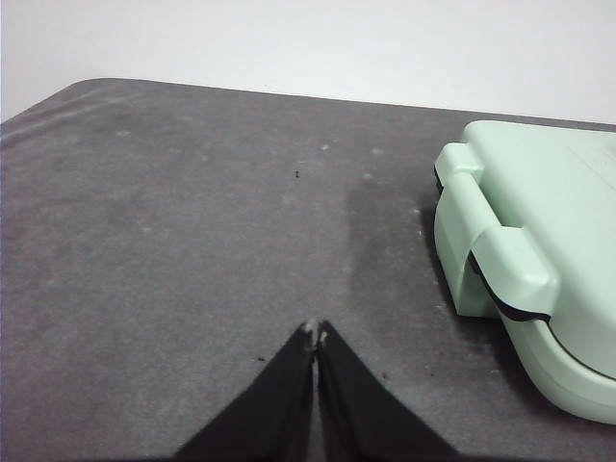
Prompt: Figure out whether the point at <154, 102> or the point at <454, 188> is nearer the camera. Tell me briefly.
Response: The point at <454, 188> is nearer.

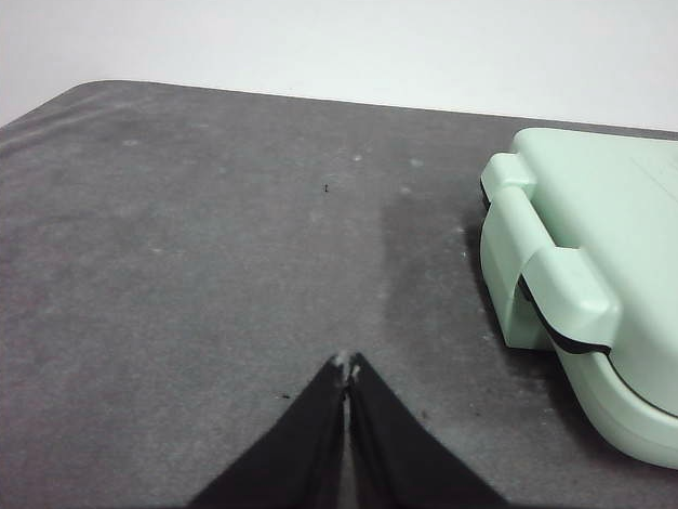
Prompt: Figure out whether the point at <210, 395> or the point at <490, 43> is nearer the camera. Tell me briefly.
Response: The point at <210, 395> is nearer.

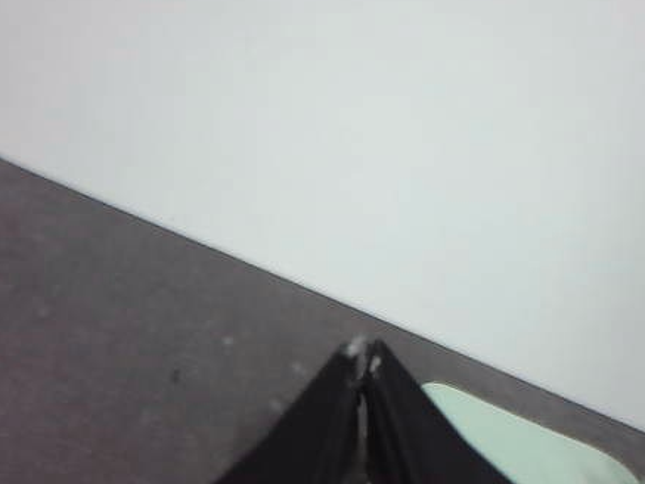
Prompt: Figure out whether the point at <195, 328> or the point at <561, 95> is nearer the camera. Tell me briefly.
Response: The point at <195, 328> is nearer.

